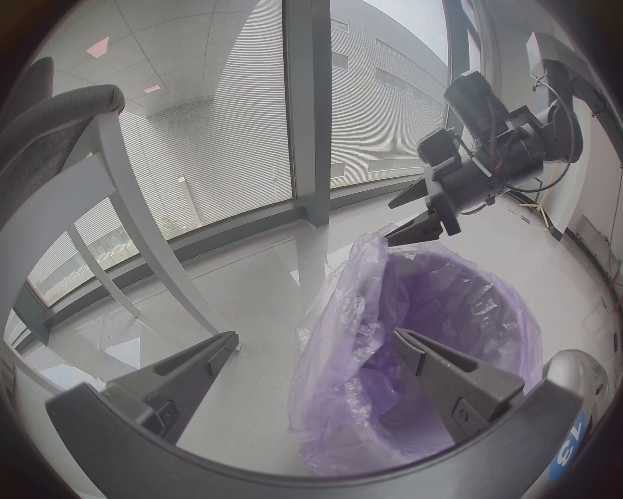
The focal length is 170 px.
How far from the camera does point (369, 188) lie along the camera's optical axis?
0.81 m

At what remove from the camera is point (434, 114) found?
824 millimetres

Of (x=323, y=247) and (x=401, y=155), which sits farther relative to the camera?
(x=401, y=155)

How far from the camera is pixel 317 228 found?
2.089ft

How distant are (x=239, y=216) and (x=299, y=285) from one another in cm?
36.4

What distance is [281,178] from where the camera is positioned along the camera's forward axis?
24.43 inches

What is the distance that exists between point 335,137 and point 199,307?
75.7cm

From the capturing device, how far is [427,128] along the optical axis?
2.823 feet

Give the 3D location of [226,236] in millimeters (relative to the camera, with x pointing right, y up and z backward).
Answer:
(-290, 50, -546)

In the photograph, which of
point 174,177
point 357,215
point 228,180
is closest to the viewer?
point 174,177

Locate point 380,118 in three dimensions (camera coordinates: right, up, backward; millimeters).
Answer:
(352, 666, -675)

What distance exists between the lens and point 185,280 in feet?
0.59

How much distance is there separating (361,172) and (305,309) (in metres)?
0.75

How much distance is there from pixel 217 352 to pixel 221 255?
52.1 cm

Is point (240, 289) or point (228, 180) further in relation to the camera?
point (228, 180)

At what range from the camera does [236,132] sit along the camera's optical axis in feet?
1.47

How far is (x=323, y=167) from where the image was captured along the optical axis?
50.8 cm

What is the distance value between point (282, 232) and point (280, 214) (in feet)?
0.22

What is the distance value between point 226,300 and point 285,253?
0.748 ft

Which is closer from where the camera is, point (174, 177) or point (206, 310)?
point (206, 310)

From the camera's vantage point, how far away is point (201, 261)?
50.3 centimetres

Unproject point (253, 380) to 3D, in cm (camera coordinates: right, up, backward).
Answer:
(-11.1, -25.2, -26.6)

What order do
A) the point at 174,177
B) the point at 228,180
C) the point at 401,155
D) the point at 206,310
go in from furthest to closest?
1. the point at 401,155
2. the point at 228,180
3. the point at 174,177
4. the point at 206,310
